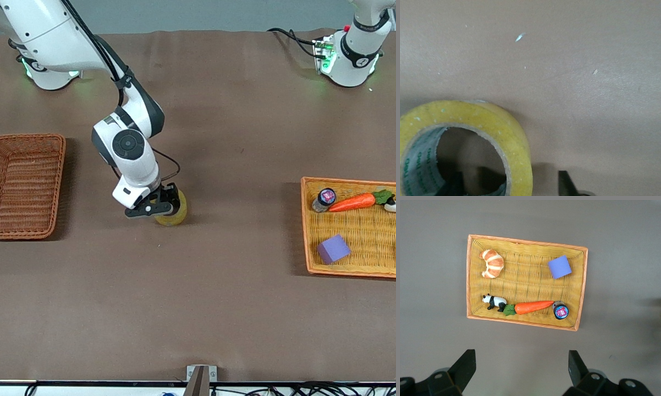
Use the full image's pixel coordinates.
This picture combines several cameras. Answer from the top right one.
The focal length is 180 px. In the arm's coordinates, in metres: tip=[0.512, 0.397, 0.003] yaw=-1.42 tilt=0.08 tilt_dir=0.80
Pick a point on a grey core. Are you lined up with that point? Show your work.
Grey core: at (422, 167)
Going straight down, the gripper lands at: (510, 176)
Offset right in the picture ≈ -0.068 m
Offset up in the picture ≈ 0.016 m
Picture right, in the arm's axes = (cos(yaw), sin(yaw)) = (cos(-1.42), sin(-1.42)) = (0.150, -0.989)
Picture up, in the arm's axes = (-sin(yaw), cos(yaw)) = (0.989, 0.150)
Move = offset right × picture right + offset up × picture up = -0.068 × (0.150, -0.989) + 0.016 × (0.989, 0.150) = (0.006, 0.070) m
Target = tip + move = (0.512, 0.397) + (0.006, 0.070) = (0.518, 0.467) m
Distance to move = √(0.006² + 0.070²) = 0.070 m
Lined up (within 0.02 m)? 0.070 ≥ 0.02, so no
